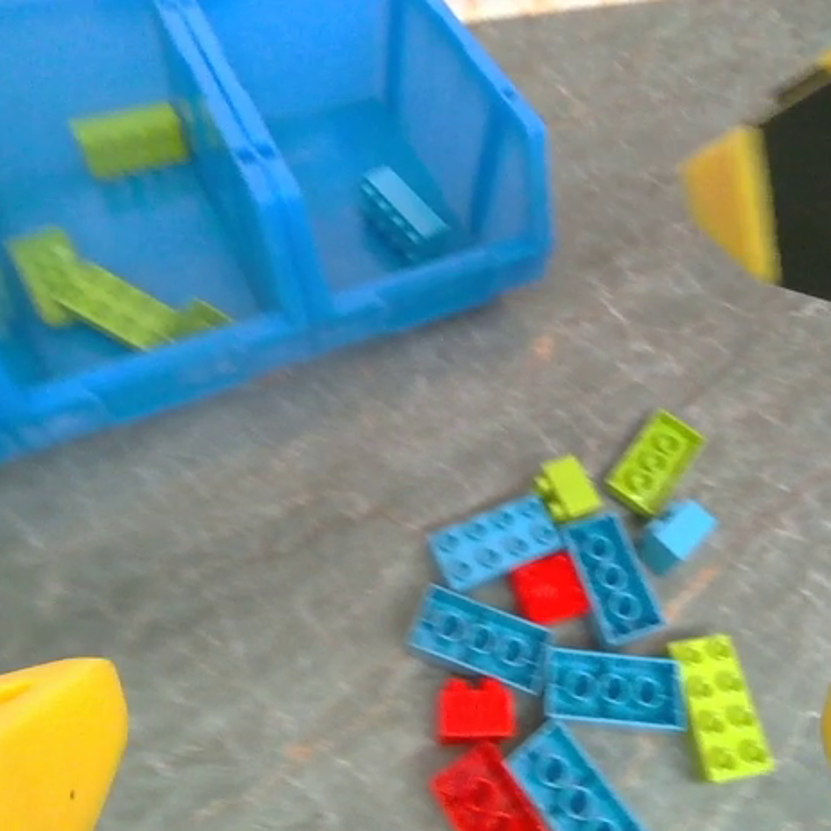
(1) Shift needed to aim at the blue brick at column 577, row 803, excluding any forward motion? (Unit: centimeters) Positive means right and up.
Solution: [+4.7, -21.0]
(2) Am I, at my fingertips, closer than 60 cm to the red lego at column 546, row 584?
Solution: yes
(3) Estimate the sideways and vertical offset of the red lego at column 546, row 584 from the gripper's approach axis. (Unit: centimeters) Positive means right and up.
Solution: [+3.8, -15.3]
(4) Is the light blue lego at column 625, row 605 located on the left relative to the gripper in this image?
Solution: no
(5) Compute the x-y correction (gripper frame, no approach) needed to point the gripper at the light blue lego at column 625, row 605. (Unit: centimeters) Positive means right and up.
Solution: [+7.8, -16.4]
